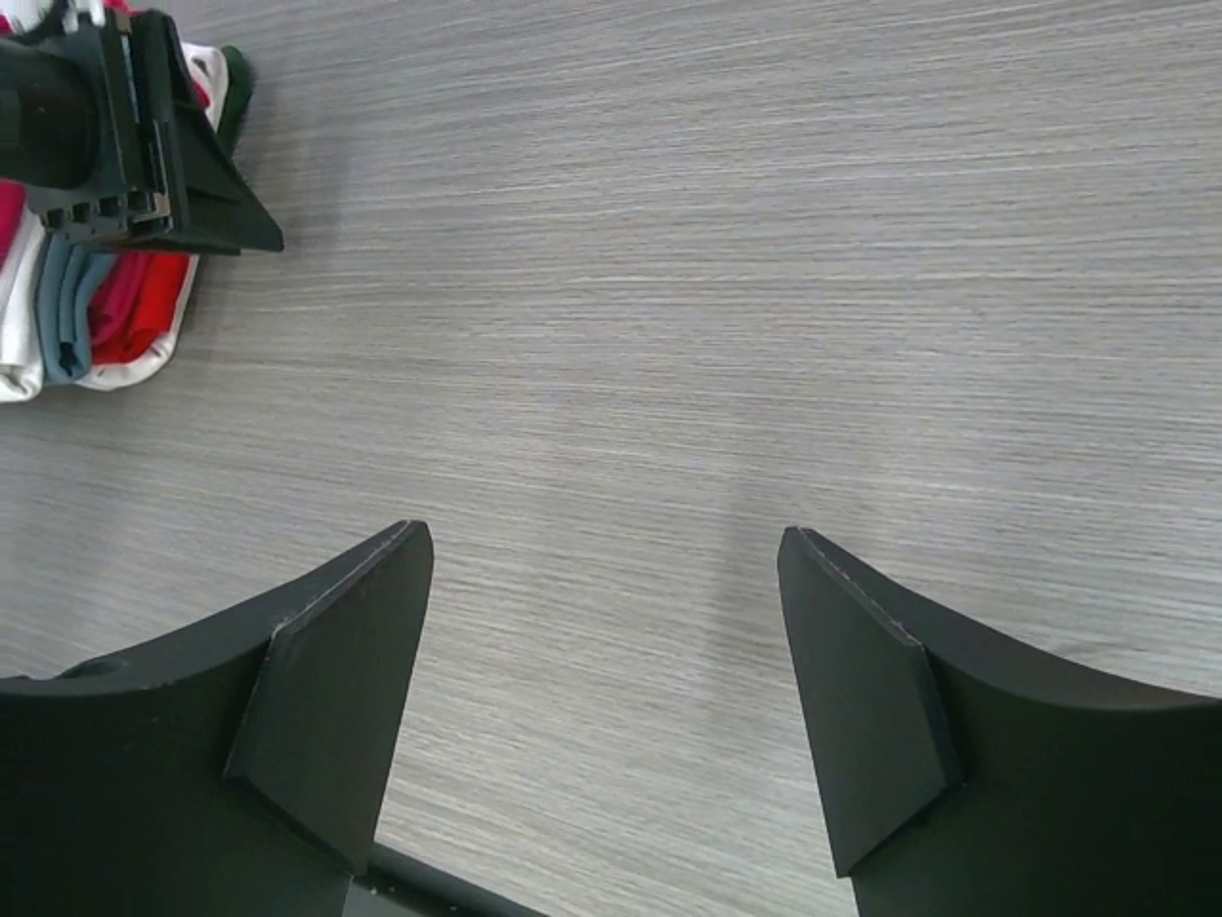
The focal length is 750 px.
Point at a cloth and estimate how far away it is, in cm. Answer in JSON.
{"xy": [23, 266], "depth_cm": 40.0}
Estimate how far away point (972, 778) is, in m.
0.071
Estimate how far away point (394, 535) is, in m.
0.133
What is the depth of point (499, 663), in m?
0.340
